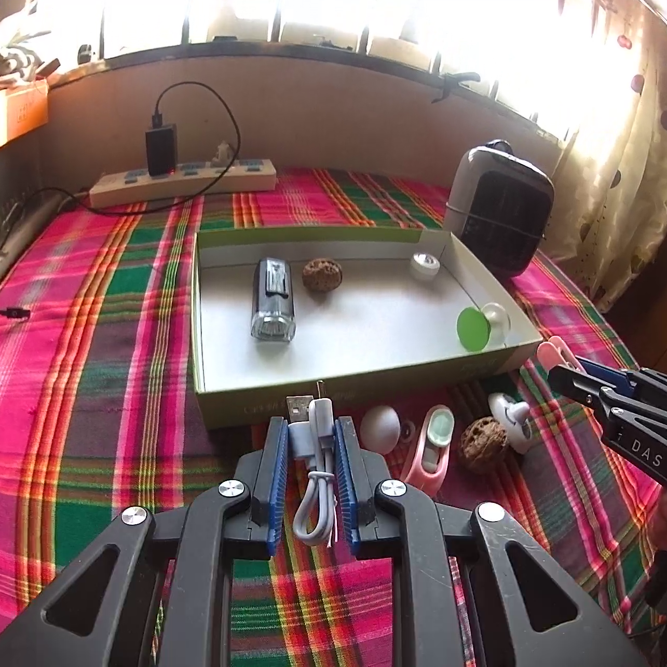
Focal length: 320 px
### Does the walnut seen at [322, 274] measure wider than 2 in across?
No

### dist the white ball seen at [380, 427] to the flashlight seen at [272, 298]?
approx 4.1 in

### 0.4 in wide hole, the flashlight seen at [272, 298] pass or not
No

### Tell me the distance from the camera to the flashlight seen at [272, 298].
Roughly 7.9 in from the viewpoint.

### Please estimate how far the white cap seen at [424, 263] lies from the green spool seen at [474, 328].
I'd say 3.1 in.

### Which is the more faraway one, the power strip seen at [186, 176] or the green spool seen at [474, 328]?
Looks like the power strip.

